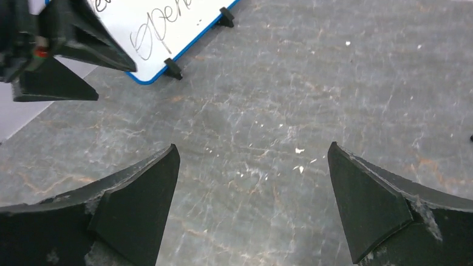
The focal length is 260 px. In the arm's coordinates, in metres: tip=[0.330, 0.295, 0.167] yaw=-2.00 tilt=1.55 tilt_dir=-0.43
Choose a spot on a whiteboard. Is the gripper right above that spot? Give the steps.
Whiteboard: pixel (159, 19)
Where the gripper would land: (292, 228)
Offset right in the picture ≈ -0.198 m
Offset up in the picture ≈ 0.355 m
Picture right, in the arm's axes = (cos(yaw), sin(yaw)) = (cos(-2.00), sin(-2.00)) = (-0.416, -0.909)
Picture up, in the arm's axes = (-sin(yaw), cos(yaw)) = (0.909, -0.416)
Move = offset right · picture right + offset up · picture up = -0.198 · (-0.416, -0.909) + 0.355 · (0.909, -0.416) = (0.405, 0.032) m
Target = tip + move = (0.330, 0.295) + (0.405, 0.032) = (0.735, 0.327) m
Length of the move = √(0.405² + 0.032²) = 0.406 m
Lined up (within 0.02 m)? 0.406 ≥ 0.02, so no
